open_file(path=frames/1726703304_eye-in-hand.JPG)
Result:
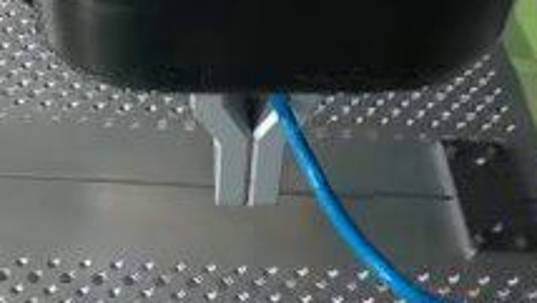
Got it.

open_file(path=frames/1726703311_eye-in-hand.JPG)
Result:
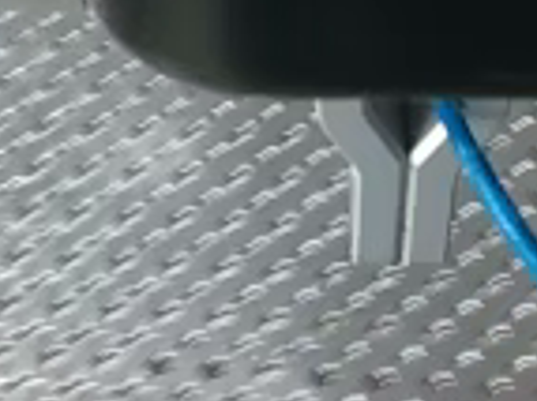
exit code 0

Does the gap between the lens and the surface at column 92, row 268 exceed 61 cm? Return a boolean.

False

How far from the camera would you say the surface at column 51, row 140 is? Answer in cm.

Approx. 46.5 cm

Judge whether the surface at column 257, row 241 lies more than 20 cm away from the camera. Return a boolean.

True

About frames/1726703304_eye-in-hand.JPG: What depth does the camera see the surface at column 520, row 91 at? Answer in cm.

Approx. 64.9 cm

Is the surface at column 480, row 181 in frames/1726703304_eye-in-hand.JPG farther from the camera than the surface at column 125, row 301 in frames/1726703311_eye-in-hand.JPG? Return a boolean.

True

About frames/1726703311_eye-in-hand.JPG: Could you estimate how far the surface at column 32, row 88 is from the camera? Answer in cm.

Approx. 47.8 cm

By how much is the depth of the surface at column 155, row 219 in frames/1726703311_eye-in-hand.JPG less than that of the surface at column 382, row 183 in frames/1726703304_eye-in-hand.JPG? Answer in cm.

11.8 cm

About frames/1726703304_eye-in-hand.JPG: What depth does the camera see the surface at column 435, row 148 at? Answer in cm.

Approx. 59.2 cm

